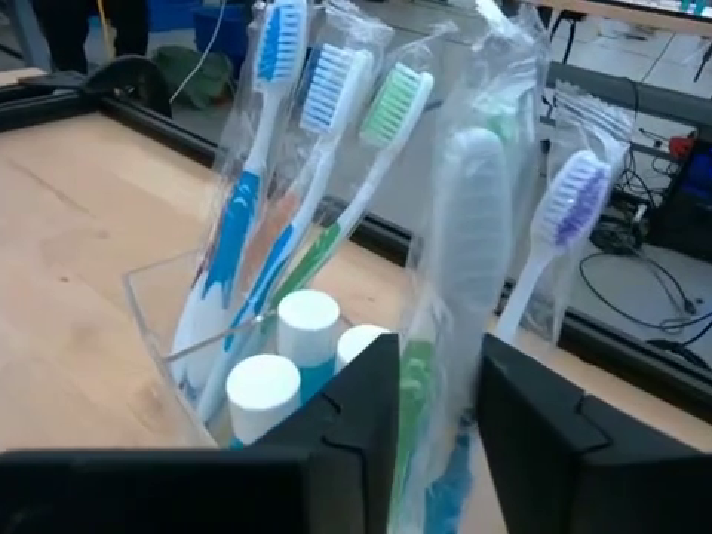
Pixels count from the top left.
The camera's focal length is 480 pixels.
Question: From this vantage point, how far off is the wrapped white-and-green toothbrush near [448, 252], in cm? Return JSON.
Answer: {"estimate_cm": 9.6}

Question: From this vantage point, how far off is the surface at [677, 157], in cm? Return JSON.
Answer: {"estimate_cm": 211.3}

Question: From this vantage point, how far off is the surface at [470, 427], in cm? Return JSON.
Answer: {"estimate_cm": 10.1}

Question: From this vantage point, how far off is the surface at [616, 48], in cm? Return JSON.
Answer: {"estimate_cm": 271.6}

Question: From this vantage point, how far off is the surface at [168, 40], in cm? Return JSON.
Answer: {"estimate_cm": 318.7}

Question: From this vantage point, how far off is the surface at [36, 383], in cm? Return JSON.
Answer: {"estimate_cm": 26.0}

